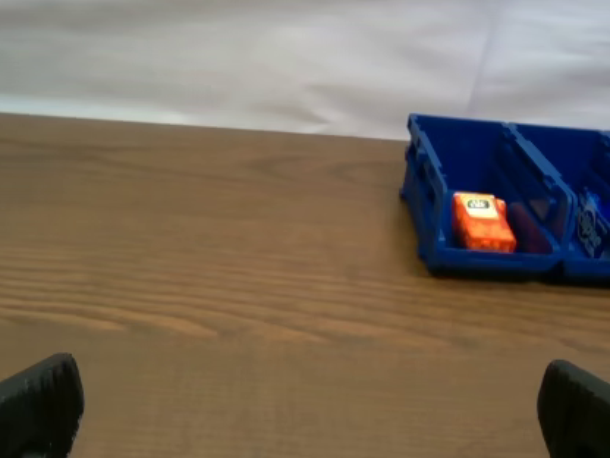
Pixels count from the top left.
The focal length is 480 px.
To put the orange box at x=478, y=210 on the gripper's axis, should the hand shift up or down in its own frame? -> Down
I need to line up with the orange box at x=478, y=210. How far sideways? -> Right by 12.8 cm
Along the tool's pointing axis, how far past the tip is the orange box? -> 28.7 cm
